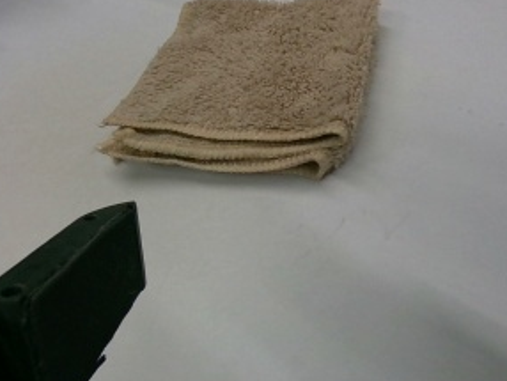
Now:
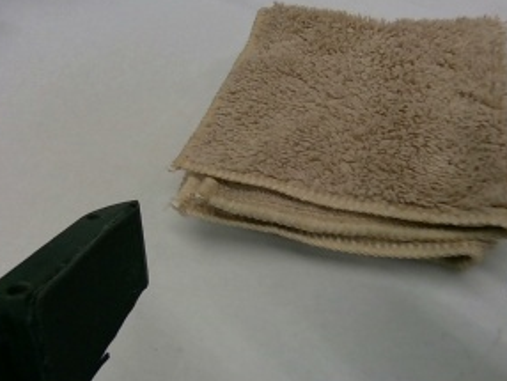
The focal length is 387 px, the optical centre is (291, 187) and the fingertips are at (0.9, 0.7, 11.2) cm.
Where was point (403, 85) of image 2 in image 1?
[288, 47]
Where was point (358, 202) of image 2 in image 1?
[237, 133]
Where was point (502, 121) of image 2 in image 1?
[355, 62]
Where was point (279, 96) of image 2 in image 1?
[191, 66]
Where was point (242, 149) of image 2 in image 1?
[157, 106]
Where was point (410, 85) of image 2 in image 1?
[293, 46]
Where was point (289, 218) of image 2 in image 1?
[185, 150]
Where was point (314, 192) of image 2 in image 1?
[205, 129]
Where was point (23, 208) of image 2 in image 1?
out of view
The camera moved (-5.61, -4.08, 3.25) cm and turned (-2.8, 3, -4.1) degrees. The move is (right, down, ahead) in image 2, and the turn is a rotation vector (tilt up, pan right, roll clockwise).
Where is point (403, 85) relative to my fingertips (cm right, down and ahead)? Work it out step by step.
Match in image 1: (288, 47)
Lens distortion: small
Corrected for the turn = (288, 47) rotated by (2.8, -3, 4.1) degrees = (278, 24)
Shift in x = 278 - 403 = -125 px
Pixels from centre = 278 - 291 = -13 px
Depth = (focal length * move right - pixels from centre * move ahead) / shift = (387 * (-5.61) - (-13) * 3.25) / (-125) = (-2171.07 - (-42.25)) / (-125) = -2128.82 / (-125) = 17.0 cm
Right of the camera = (x - centre x) * depth / focal length = (403 - 291) * 17.0 / 387 = 4.9 cm
Down from the camera = (y - centre y) * depth / focal length = (85 - 187) * 17.0 / 387 = -4.5 cm
Offset = (right, down, depth) - fingertips = (4.9, -4.5, 17.0) - (0.9, 0.7, 11.2) = (4.0, -5.2, 5.8) cm
Is that point where the fingertips would close? no
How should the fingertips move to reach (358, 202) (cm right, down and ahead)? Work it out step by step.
Match in image 1: (237, 133)
Lens distortion: small
Corrected for the turn = (237, 133) rotated by (2.8, -3, 4.1) degrees = (220, 109)
Shift in x = 220 - 358 = -138 px
Pixels from centre = 220 - 291 = -71 px
Depth = (focal length * move right - pixels from centre * move ahead) / shift = (387 * (-5.61) - (-71) * 3.25) / (-138) = (-2171.07 - (-230.75)) / (-138) = -1940.32 / (-138) = 14.1 cm
Right of the camera = (x - centre x) * depth / focal length = (358 - 291) * 14.1 / 387 = 2.4 cm
Down from the camera = (y - centre y) * depth / focal length = (202 - 187) * 14.1 / 387 = 0.5 cm
Offset = (right, down, depth) - fingertips = (2.4, 0.5, 14.1) - (0.9, 0.7, 11.2) = (1.5, -0.2, 2.9) cm
Is that point where the fingertips would close? no
